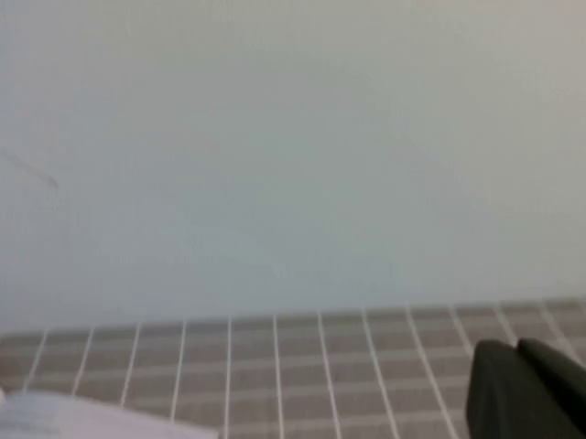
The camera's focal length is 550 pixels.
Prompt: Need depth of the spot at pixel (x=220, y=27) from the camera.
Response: 0.416 meters

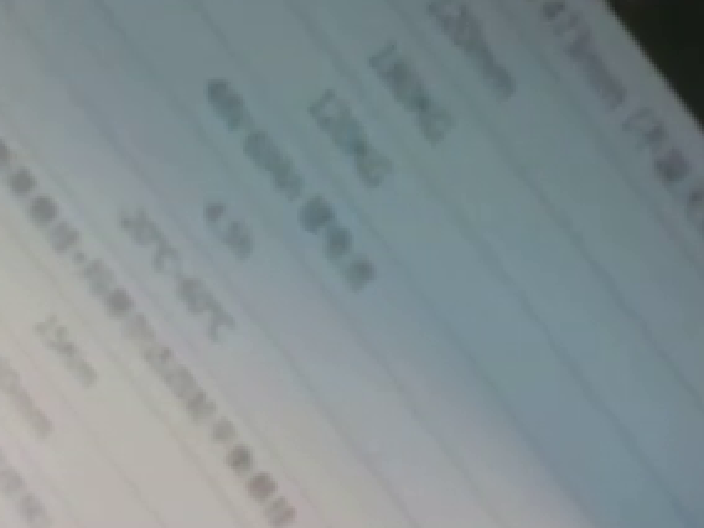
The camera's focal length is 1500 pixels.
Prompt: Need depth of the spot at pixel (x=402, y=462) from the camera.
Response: 0.132 meters

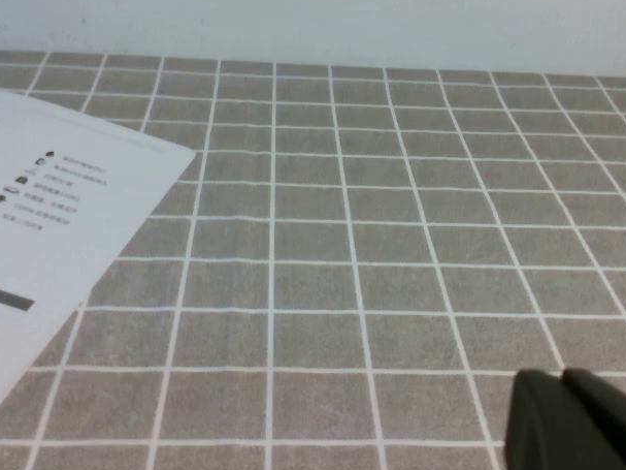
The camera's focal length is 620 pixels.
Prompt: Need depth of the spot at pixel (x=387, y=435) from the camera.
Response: 0.278 meters

